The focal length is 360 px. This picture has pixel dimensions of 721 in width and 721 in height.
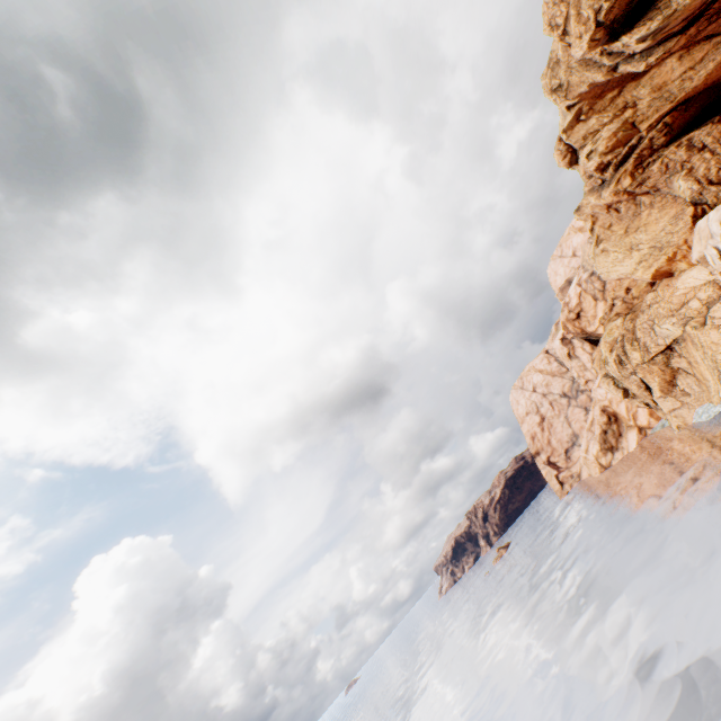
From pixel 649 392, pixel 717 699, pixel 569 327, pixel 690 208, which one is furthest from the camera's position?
pixel 569 327

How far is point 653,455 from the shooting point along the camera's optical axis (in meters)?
50.1

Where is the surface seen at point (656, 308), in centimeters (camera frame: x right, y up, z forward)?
(4181, 741, 5097)

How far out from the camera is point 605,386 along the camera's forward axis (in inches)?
2363

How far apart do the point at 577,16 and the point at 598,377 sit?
216ft

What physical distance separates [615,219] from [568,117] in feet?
62.1

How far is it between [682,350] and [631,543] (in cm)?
2788

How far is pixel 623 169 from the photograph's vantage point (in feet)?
136

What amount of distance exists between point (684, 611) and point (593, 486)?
2124 inches

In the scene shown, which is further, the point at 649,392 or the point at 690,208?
the point at 649,392

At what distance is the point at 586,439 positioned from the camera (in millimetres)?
74812

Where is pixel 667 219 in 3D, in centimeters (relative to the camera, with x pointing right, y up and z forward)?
(3776, 1739, 4434)

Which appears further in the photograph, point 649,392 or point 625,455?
point 625,455

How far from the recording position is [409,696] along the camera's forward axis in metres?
71.8

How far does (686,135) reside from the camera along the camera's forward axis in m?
36.8

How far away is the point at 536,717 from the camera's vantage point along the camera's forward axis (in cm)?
2733

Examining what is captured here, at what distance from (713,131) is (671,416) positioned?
111 ft

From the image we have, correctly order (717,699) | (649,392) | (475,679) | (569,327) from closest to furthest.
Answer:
1. (717,699)
2. (475,679)
3. (649,392)
4. (569,327)

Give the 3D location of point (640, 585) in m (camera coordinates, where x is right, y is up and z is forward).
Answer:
(22.08, -17.73, 28.44)

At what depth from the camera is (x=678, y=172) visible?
129ft

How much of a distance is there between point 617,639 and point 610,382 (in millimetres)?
43927

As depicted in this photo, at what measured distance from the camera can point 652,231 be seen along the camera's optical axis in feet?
154

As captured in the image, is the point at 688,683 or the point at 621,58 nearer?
the point at 688,683
